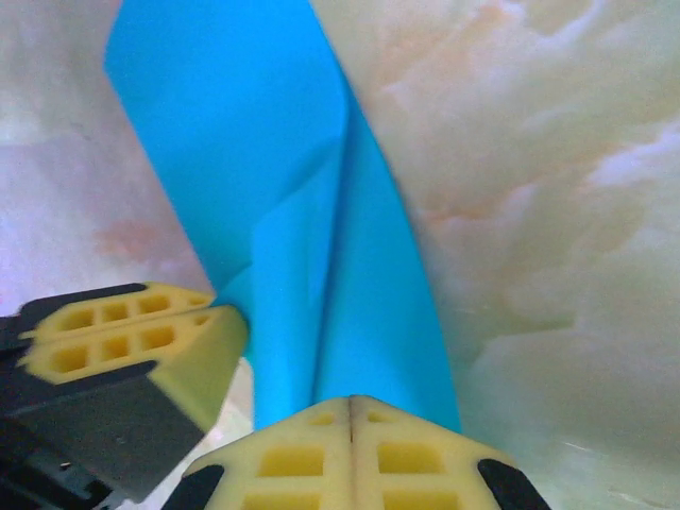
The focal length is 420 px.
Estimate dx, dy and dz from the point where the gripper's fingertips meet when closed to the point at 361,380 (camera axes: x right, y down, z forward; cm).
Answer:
(0.4, -0.1, 2.3)

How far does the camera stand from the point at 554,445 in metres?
0.090

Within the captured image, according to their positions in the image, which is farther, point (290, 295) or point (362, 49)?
point (290, 295)

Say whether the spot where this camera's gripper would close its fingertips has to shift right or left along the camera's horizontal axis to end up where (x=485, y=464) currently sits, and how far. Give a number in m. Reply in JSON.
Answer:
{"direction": "right", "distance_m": 0.020}

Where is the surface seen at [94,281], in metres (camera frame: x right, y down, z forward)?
(-0.160, 0.016, 0.263)

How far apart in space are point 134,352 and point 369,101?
99 mm

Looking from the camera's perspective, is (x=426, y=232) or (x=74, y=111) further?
(x=74, y=111)

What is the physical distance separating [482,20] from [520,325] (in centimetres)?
6.0

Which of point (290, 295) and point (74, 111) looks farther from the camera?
point (74, 111)

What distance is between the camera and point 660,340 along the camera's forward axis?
0.071 meters

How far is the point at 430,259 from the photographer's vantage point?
0.317 ft

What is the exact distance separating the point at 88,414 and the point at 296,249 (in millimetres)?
72

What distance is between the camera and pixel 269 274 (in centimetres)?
12.7

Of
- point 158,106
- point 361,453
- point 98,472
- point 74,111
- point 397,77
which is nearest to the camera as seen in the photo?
point 361,453

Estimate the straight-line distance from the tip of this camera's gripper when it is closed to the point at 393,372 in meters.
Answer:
0.021

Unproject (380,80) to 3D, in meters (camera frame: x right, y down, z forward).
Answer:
(0.008, -0.039, 0.091)

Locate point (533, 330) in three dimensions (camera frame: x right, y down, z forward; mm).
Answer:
(40, 16, 85)

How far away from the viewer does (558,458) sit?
0.090 m

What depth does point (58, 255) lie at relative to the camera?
11.74 inches

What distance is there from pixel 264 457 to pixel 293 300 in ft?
0.187

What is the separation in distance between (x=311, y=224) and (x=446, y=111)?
46 mm

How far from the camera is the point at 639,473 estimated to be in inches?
3.16

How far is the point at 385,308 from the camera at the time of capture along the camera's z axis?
0.345ft

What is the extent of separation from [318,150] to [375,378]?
0.206ft

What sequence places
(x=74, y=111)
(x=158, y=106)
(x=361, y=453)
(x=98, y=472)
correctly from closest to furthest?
(x=361, y=453) → (x=98, y=472) → (x=158, y=106) → (x=74, y=111)

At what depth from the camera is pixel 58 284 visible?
1.059ft

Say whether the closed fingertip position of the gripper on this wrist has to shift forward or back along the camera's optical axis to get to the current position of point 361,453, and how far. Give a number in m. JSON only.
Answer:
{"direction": "back", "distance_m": 0.026}
